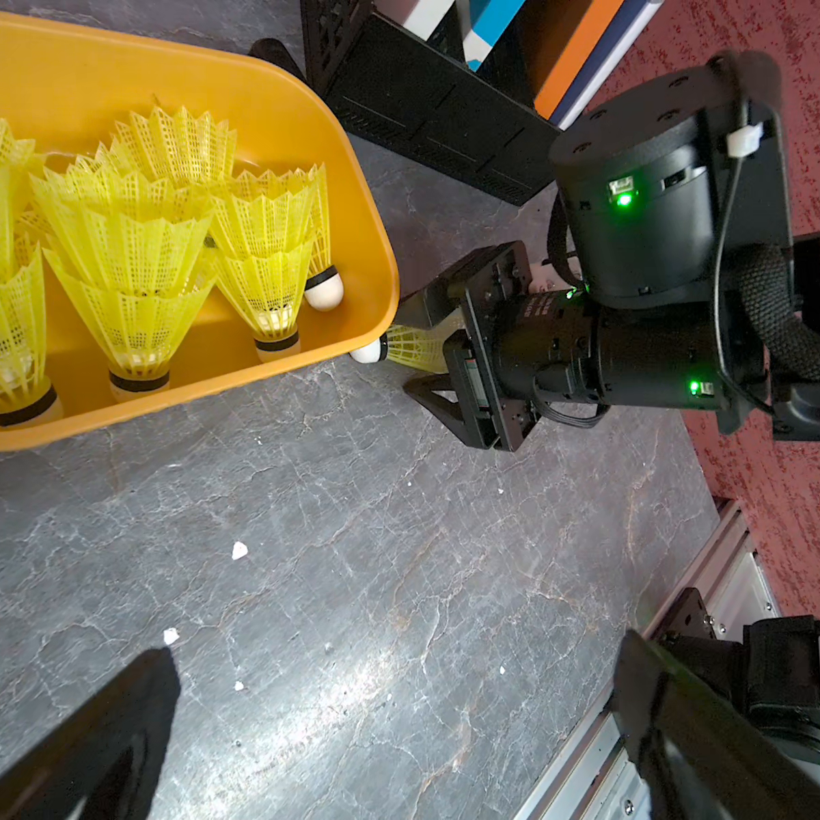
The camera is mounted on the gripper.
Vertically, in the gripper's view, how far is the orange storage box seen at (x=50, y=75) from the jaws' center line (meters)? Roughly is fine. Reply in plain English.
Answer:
It's 0.12 m up.
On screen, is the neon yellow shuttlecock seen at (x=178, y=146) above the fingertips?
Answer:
Yes.
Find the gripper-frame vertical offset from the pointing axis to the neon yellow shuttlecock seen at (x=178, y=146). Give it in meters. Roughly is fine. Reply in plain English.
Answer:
Move 0.09 m up.
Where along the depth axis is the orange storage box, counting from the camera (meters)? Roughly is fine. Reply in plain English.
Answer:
I'd estimate 0.21 m.
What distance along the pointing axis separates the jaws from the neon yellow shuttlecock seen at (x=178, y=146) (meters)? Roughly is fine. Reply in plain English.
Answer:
Looks like 0.20 m.
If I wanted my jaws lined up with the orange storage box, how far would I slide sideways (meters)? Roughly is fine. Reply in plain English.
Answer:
I'd say 0.16 m left.
